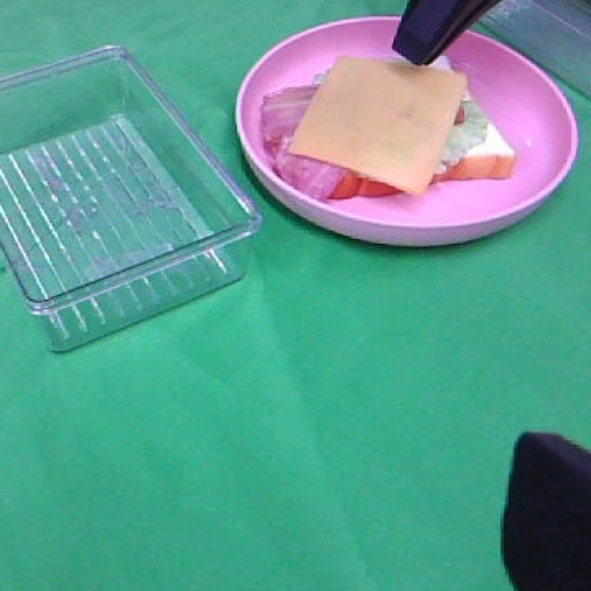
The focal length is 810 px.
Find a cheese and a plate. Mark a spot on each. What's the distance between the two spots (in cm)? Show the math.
Cheese: pixel (377, 120), depth ~ 50.9 cm
Plate: pixel (458, 211), depth ~ 49.5 cm
Difference across the image ~ 7.4 cm
Depth difference = 50.9 - 49.5 = 1.4 cm
Straight-line distance = sqrt(difference across the image**2 + depth difference**2) = sqrt(7.4**2 + 1.4**2) = 7.5 cm
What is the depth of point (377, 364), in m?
0.429
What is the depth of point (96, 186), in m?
0.524
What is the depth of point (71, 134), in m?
0.559
